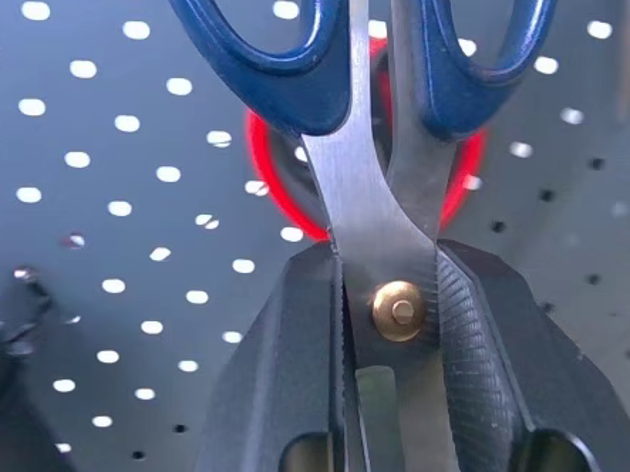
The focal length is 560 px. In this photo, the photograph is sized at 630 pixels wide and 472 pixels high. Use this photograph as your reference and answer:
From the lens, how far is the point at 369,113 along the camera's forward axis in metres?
0.088

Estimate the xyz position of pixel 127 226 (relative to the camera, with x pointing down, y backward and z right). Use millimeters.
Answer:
(-4, -212, -70)

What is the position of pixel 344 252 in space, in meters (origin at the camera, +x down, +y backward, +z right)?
(0.003, -0.091, 0.005)

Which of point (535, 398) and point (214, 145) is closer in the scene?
point (535, 398)

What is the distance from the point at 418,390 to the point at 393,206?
3.1cm

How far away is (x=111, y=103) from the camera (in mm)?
194

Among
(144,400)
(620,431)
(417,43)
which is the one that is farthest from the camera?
(144,400)

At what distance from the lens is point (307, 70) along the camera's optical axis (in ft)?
0.274

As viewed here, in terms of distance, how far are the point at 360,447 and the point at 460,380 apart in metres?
0.028

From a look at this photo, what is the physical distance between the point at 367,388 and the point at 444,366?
1.4 centimetres

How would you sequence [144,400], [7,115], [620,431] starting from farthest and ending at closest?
[144,400] > [7,115] > [620,431]

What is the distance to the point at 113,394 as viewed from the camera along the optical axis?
0.242 m

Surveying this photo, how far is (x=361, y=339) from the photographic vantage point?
9.3 centimetres

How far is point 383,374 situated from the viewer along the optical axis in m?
0.094

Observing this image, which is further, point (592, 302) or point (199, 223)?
point (592, 302)

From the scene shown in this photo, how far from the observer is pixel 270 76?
0.083 meters

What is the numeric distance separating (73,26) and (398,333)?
0.512 ft

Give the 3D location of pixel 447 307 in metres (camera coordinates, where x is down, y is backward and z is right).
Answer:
(0.011, -0.088, 0.021)

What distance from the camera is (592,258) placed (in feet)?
0.782

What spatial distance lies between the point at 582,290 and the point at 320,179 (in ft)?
0.654

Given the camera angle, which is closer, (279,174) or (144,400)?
(279,174)

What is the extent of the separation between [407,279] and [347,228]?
0.013m

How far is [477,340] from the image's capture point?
0.072m
